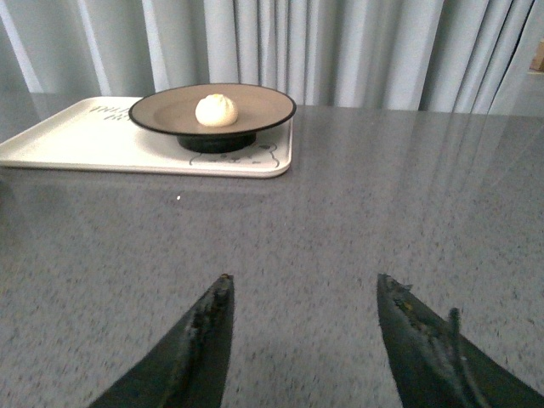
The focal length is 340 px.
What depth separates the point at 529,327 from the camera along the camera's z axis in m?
0.218

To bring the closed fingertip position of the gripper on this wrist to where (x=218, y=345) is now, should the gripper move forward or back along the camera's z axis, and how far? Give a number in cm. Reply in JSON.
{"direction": "back", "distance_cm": 1.9}

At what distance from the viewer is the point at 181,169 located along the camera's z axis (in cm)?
38.0

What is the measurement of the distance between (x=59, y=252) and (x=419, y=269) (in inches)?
11.34

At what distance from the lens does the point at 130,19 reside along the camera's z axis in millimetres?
629

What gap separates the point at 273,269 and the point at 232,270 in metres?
0.031

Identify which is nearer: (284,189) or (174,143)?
(284,189)

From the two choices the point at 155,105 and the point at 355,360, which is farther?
the point at 155,105

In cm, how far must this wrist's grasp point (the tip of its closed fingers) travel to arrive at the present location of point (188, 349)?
4.1

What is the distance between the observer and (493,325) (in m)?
0.220

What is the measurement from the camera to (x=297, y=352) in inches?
7.86

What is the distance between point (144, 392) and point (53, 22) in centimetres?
81.0

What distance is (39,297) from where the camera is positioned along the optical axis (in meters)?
0.232

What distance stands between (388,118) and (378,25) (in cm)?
15.9

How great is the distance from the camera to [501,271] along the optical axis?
26.4 cm

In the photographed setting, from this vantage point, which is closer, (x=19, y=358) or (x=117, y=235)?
(x=19, y=358)

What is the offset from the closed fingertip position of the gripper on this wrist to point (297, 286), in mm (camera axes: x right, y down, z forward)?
(11, 34, 145)

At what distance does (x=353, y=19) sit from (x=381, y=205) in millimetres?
381

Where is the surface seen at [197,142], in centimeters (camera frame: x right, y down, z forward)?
(-9.3, -8.2, 42.3)

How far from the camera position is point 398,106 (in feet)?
2.098

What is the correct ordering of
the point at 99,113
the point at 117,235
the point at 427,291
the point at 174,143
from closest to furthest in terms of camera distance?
the point at 427,291 < the point at 117,235 < the point at 174,143 < the point at 99,113

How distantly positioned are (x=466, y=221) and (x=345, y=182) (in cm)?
12.8

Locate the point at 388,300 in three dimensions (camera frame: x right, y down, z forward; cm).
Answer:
(3.1, 2.5, 9.0)

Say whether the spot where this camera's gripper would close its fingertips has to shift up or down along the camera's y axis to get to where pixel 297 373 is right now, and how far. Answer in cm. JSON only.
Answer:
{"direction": "down", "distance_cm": 7.0}

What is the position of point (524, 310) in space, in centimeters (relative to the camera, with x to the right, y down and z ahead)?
(17.4, 7.1, 23.1)

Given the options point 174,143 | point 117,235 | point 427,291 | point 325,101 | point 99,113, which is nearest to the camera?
point 427,291

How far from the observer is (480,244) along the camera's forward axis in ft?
0.961
